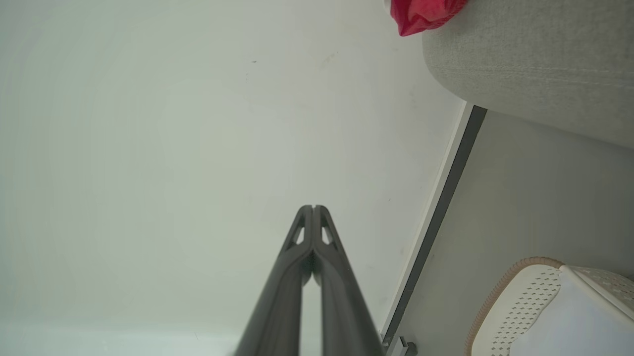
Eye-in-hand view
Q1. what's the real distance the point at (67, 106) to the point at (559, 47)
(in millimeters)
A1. 851 millimeters

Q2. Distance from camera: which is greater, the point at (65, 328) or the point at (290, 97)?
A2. The point at (65, 328)

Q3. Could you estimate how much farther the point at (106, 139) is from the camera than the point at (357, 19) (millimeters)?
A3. 81 millimeters

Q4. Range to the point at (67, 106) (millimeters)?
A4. 540 millimeters

